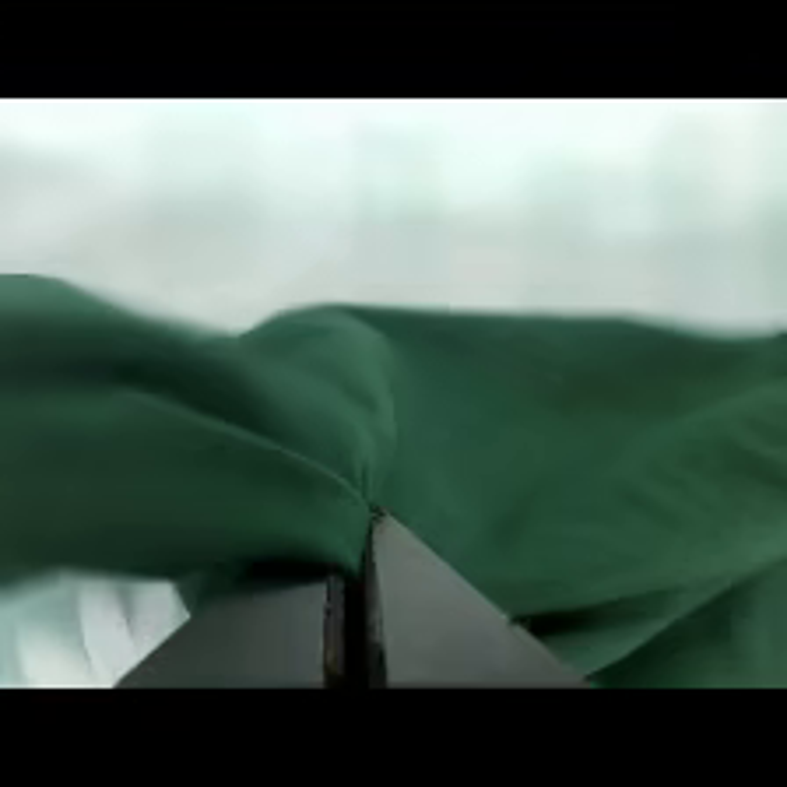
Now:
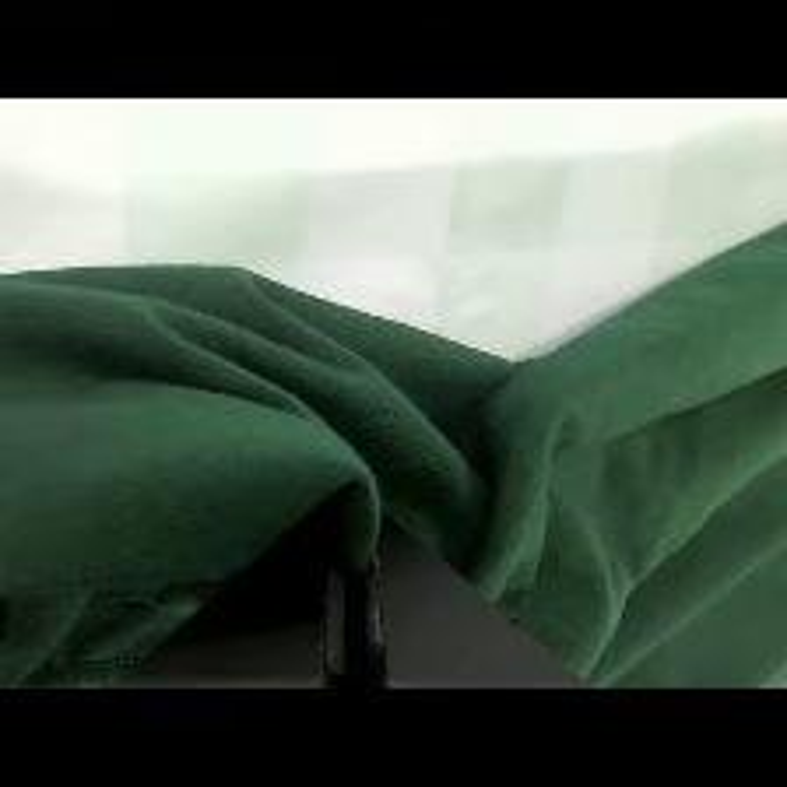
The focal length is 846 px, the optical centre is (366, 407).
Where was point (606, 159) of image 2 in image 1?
[497, 204]
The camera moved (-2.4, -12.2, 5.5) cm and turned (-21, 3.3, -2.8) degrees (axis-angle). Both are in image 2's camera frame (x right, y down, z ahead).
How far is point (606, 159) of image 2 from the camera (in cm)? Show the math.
Same point in image 1: (497, 204)
Lens distortion: small
Corrected for the turn = (497, 204) rotated by (21, -3.3, 2.8) degrees = (485, -163)
Parallax in y = -163 - 159 = -322 px
Pixels from centre = -163 - 407 = -570 px
Depth = (focal length * move down - pixels from centre * move ahead) / parallax = (846 * (-12.2) - (-570) * 5.5) / (-322) = (-10321.2 - (-3135)) / (-322) = -7186.2 / (-322) = 22.3 cm
